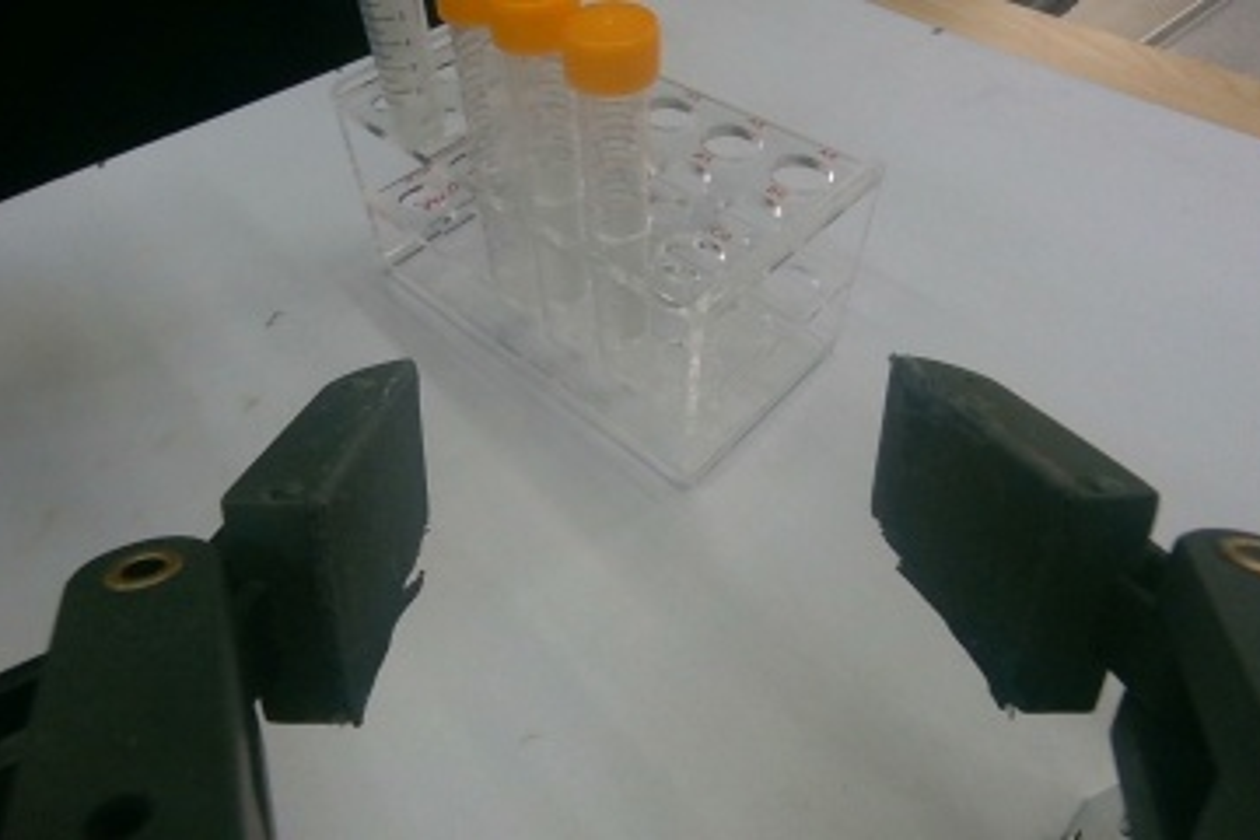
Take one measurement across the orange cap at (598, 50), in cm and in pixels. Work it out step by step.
Actual size ≈ 1.9 cm
Edge pixels: (565, 50), (659, 50)
Apparent size = 659 - 565 = 94 px
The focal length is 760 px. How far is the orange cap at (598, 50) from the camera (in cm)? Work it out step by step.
Depth = focal length * actual size / apparent size = 760 * 1.9 / 94 = 15.4 cm
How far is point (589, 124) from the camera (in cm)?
16.9
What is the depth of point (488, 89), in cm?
19.5
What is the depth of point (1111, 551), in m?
0.07
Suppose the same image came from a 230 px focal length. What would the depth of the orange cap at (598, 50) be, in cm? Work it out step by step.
Depth = focal length * actual size / apparent size = 230 * 1.9 / 94 = 4.6 cm
